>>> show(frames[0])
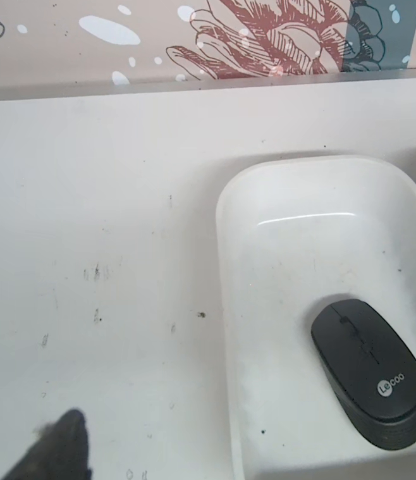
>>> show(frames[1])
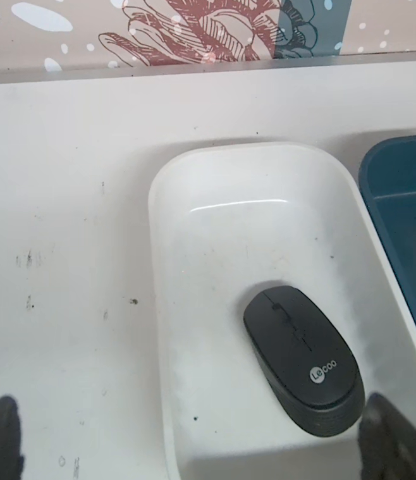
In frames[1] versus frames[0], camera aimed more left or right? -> Right.
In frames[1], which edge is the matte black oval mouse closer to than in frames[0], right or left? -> Left.
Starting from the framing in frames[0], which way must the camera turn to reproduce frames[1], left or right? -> Right.
